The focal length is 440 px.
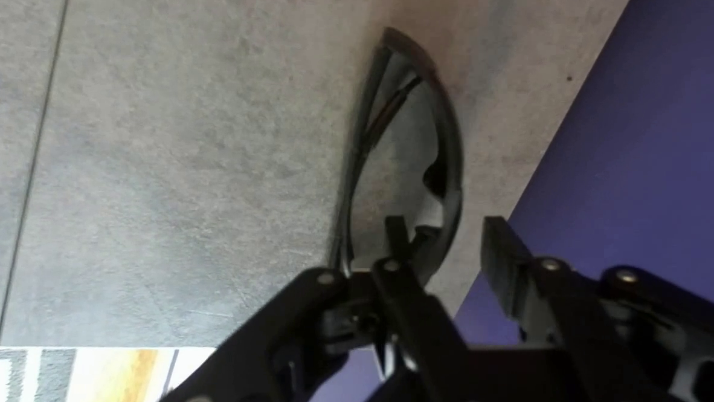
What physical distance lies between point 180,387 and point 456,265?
0.614ft

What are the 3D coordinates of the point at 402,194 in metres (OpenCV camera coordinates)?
(0.022, -0.003, 0.212)

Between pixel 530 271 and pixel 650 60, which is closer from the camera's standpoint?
pixel 530 271

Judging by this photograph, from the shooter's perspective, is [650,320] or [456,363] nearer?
[456,363]

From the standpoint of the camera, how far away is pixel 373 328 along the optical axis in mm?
122

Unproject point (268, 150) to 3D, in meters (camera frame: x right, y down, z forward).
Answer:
(-0.035, -0.020, 0.177)

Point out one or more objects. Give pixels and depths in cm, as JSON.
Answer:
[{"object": "table", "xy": [187, 159], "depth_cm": 16.6}]

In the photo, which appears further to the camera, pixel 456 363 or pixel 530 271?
pixel 530 271

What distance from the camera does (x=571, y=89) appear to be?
0.733 feet

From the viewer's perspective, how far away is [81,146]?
14.9cm

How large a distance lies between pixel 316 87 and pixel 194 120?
4.7 cm

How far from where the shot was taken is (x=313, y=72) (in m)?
0.169

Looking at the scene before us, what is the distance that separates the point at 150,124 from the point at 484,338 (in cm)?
21.7

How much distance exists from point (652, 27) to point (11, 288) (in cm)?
29.3

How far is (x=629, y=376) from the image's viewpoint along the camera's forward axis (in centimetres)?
7.6

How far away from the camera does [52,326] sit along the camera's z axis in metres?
0.174

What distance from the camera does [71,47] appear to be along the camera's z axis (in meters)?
0.135

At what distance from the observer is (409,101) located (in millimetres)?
191
